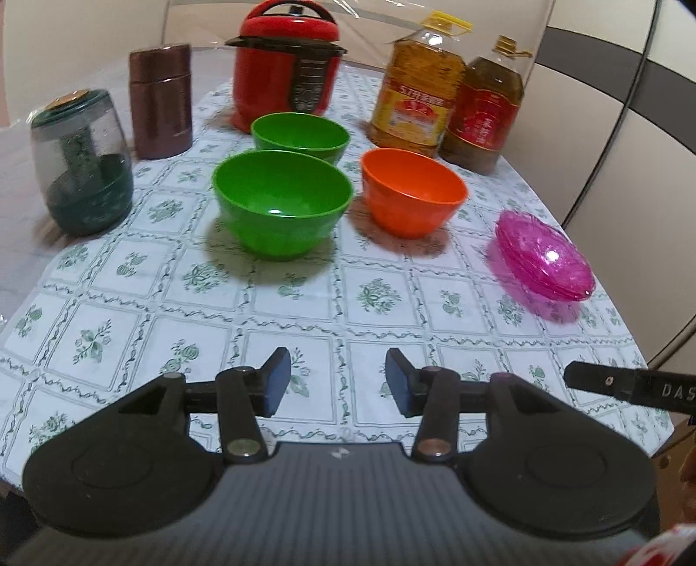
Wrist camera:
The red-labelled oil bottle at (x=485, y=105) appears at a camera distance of 58.6 cm.
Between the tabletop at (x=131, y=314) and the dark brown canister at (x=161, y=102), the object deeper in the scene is the dark brown canister.
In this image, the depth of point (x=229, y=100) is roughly 69.3 cm.
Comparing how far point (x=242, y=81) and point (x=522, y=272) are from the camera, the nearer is point (x=522, y=272).
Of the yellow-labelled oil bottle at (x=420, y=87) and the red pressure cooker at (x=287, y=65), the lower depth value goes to the red pressure cooker.
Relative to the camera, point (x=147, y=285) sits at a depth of 27.8 cm.
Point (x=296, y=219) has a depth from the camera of 27.7 cm.
